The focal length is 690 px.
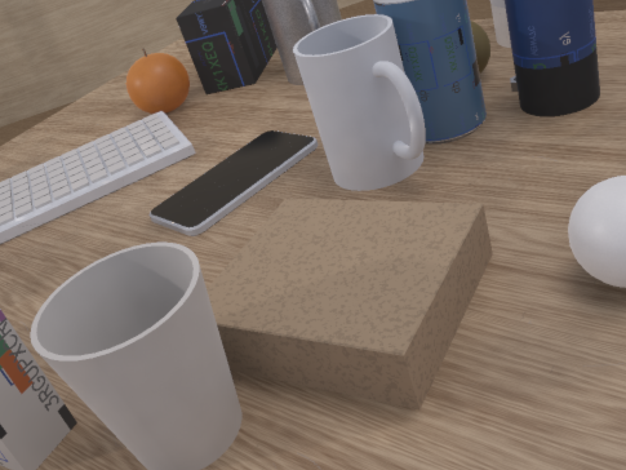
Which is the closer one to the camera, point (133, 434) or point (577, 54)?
point (133, 434)

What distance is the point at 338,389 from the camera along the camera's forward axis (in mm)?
357

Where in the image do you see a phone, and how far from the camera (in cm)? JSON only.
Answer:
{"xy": [231, 182], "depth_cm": 58.2}

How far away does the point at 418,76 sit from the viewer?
51.7 cm

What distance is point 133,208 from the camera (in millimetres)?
616

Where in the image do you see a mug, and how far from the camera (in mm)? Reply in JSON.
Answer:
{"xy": [297, 5], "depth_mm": 698}

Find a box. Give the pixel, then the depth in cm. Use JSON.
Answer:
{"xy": [229, 32], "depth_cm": 76.7}

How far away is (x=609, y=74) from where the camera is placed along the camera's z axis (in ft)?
1.85

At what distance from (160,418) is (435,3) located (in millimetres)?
338

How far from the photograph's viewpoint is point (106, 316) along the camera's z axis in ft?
1.17

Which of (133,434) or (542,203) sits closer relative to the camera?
(133,434)

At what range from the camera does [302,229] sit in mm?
430

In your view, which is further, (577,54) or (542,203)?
(577,54)

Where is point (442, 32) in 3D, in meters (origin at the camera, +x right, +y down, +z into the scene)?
(0.093, -0.145, 0.497)

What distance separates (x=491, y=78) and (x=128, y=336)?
413 millimetres

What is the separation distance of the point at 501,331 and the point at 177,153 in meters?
0.40

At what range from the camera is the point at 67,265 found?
563mm

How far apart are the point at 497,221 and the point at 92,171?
411 mm

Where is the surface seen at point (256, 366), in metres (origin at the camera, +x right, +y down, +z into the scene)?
(-0.031, 0.072, 0.381)

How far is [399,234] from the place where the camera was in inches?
15.56
